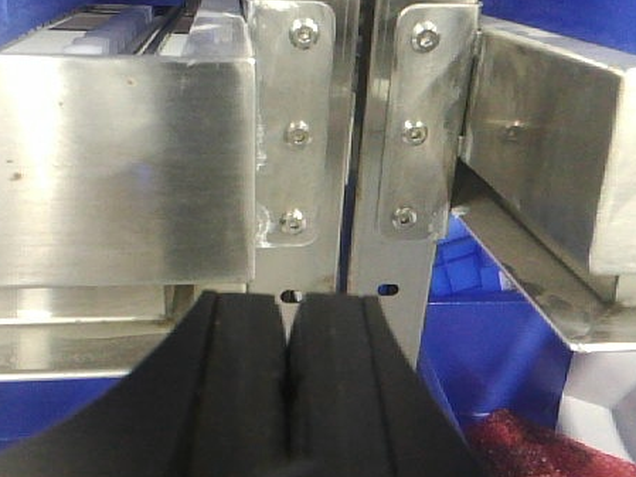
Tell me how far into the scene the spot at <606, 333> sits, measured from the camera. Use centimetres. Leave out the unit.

25.9

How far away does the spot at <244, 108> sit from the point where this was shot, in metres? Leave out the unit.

0.206

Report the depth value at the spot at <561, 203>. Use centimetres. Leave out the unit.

26.6

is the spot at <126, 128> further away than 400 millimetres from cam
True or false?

False.

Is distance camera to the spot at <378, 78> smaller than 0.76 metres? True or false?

True.

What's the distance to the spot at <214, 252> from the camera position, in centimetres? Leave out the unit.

21.8

